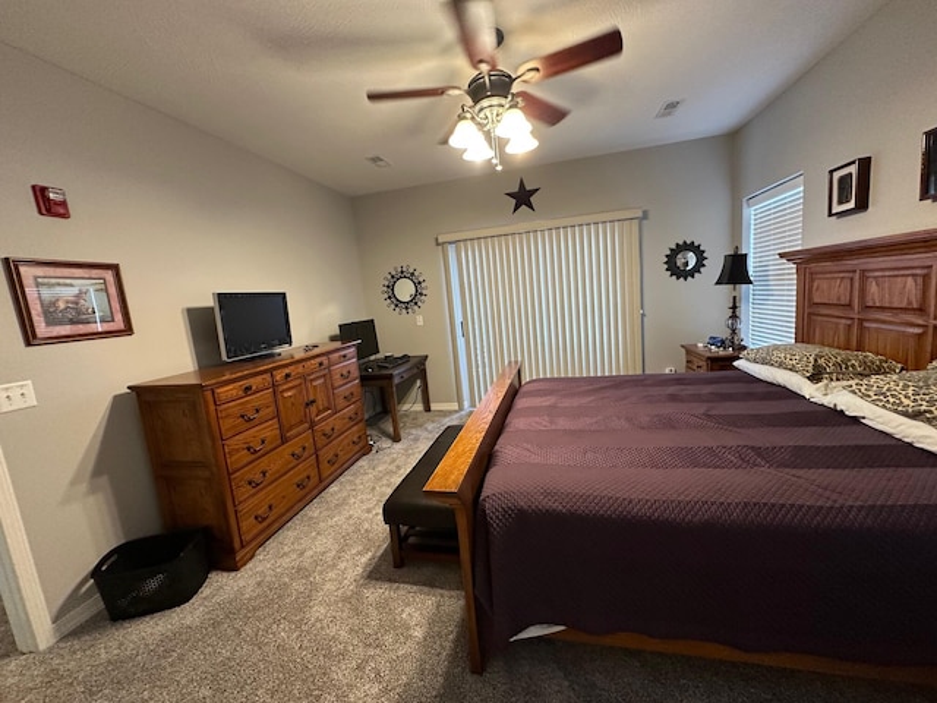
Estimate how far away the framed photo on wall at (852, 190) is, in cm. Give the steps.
Edge pixels: (849, 161), (849, 215)
Actual span ~ 32.5 cm
Apparent span = 215 - 161 = 54 px
Focal length ~ 380 px
Distance from the camera = focal length * actual span / apparent span = 380 * 32.5 / 54 = 228.7 cm
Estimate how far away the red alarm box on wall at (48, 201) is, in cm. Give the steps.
Edge pixels: (32, 185), (69, 217)
Actual span ~ 23.9 cm
Apparent span = sqrt((69 - 32)**2 + (217 - 185)**2) = 49 px
Distance from the camera = focal length * actual span / apparent span = 380 * 23.9 / 49 = 185.3 cm
